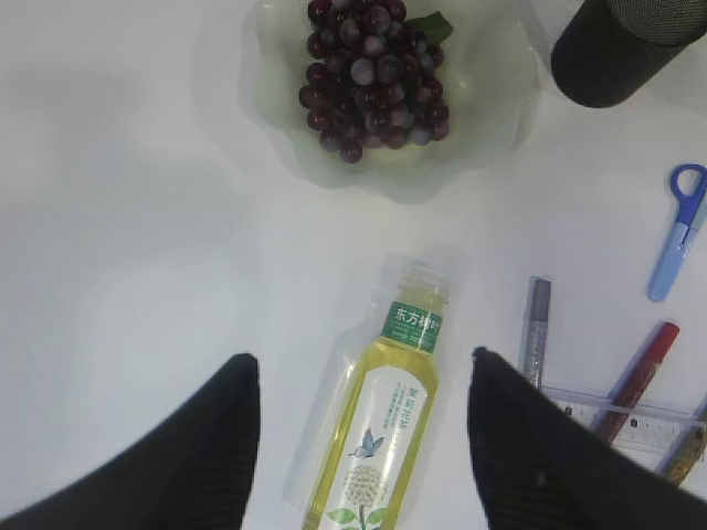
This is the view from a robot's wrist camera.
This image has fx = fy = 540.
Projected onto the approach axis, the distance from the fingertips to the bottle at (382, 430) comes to 19.5 cm.
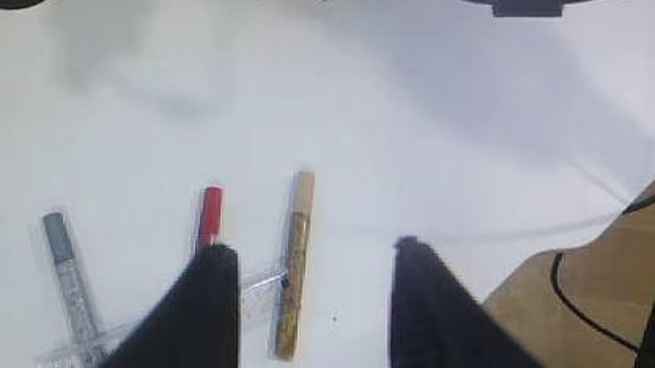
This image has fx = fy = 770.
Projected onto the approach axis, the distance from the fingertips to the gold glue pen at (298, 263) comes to 35.0 cm.
